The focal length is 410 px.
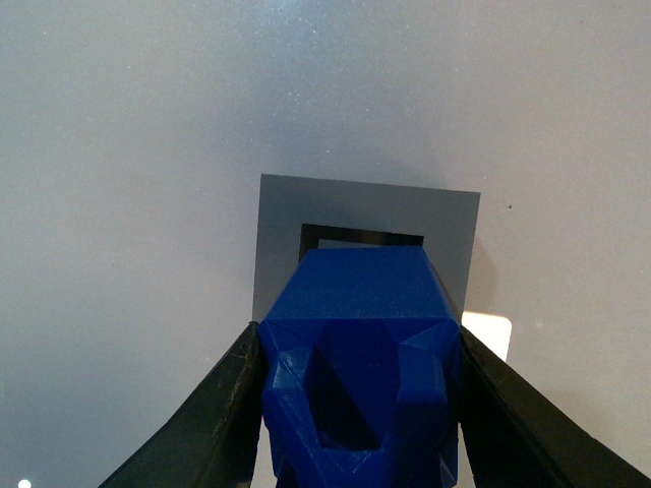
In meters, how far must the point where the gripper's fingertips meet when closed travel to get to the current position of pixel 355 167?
0.158

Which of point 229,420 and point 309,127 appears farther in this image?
point 309,127

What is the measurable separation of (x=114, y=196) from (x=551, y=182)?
0.888 feet

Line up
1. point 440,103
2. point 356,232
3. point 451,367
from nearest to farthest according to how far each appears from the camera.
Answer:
point 451,367, point 356,232, point 440,103

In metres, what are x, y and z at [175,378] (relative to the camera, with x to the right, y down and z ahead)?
(-0.104, 0.090, 0.279)

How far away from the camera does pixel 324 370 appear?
0.279ft

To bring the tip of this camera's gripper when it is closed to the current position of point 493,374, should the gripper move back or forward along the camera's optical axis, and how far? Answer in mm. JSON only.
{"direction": "back", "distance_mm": 21}

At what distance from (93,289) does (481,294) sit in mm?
258

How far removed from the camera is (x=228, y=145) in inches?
9.90

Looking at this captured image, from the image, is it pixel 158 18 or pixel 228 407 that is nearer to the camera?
pixel 228 407

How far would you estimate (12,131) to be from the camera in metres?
0.273

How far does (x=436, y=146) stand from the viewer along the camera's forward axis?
232 millimetres

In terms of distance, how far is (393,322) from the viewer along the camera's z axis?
0.084 meters

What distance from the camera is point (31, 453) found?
1.012 feet

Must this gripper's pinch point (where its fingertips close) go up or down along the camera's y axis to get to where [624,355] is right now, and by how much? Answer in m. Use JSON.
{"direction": "down", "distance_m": 0.039}

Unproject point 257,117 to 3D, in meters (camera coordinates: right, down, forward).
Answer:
(-0.041, -0.080, 0.246)

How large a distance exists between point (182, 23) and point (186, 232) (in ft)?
0.421

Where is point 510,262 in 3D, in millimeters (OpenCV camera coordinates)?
(107, 8, 234)

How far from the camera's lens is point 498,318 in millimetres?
240

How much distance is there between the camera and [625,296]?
0.227 meters

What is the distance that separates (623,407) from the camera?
0.235 metres

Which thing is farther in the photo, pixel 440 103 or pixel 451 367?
pixel 440 103

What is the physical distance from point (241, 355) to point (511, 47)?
0.223m

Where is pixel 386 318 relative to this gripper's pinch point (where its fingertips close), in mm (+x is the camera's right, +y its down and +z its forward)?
(5, -8, -16)

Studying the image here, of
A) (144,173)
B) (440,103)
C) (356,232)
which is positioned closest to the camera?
(356,232)

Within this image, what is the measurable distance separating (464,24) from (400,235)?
138mm

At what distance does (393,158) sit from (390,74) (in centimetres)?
4.7
